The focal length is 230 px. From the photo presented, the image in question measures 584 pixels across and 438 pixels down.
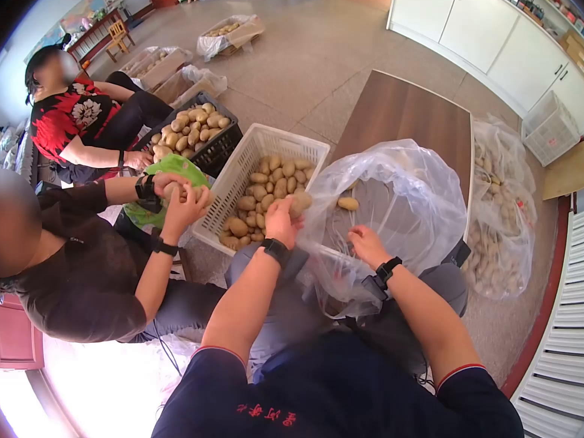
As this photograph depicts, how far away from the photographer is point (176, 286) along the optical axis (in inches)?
19.76

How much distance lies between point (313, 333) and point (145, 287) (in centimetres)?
38.3

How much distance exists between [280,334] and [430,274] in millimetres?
400

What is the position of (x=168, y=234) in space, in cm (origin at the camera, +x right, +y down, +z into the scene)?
(-27.4, 3.1, 45.9)

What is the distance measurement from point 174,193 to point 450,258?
0.82 metres

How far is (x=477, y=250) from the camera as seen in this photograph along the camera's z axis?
835 millimetres

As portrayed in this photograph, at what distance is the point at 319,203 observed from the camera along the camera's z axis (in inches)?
25.27

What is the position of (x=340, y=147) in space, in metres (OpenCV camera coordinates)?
(0.166, -0.249, 0.763)

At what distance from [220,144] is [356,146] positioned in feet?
1.70

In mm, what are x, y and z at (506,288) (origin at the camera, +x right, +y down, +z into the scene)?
(1098, 342, 754)

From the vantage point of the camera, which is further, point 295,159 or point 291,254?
point 295,159

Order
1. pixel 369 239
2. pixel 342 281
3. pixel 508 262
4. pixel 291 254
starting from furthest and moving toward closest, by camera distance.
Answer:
pixel 508 262
pixel 342 281
pixel 369 239
pixel 291 254

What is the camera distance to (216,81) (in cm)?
113.5

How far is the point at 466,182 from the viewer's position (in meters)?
0.70

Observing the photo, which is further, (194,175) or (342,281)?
(194,175)

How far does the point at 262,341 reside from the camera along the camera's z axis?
47.8 centimetres

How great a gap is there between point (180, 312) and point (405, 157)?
2.546 ft

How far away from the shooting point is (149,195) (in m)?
0.55

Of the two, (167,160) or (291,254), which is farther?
(167,160)

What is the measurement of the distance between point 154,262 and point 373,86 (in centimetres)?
102.8

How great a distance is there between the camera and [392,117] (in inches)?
31.39

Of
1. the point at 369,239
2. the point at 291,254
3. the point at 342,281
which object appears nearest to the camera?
the point at 291,254

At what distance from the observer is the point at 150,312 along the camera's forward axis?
0.41 meters
